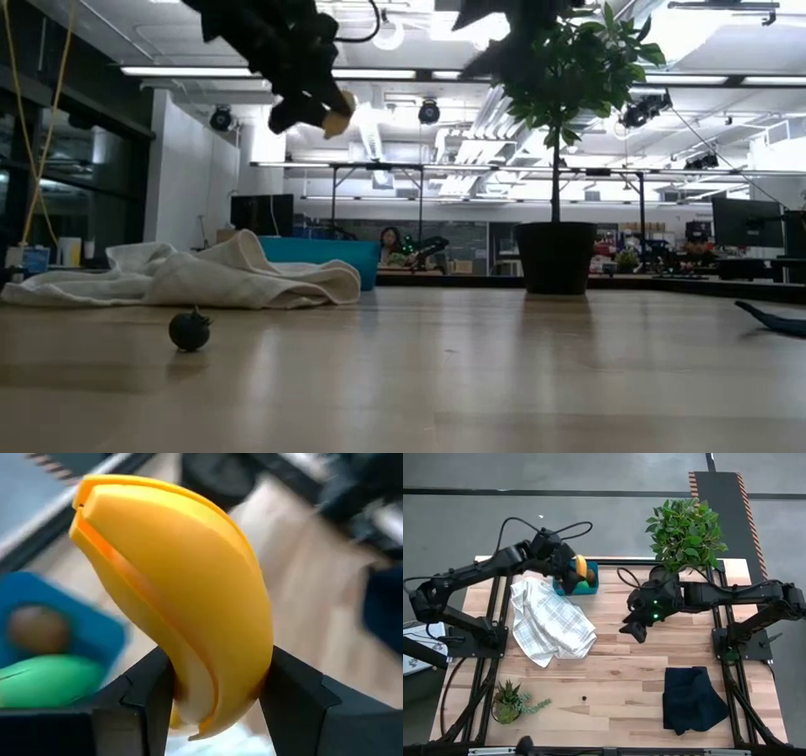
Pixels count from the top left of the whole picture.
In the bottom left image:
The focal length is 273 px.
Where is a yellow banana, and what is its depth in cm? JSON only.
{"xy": [185, 596], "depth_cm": 6.6}
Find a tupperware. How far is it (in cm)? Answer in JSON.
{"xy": [0, 633], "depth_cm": 27.4}
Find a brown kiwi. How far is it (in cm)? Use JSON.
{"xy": [37, 626], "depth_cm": 25.4}
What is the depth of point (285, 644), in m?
0.41
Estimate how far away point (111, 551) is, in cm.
6.3
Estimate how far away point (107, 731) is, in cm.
4.0
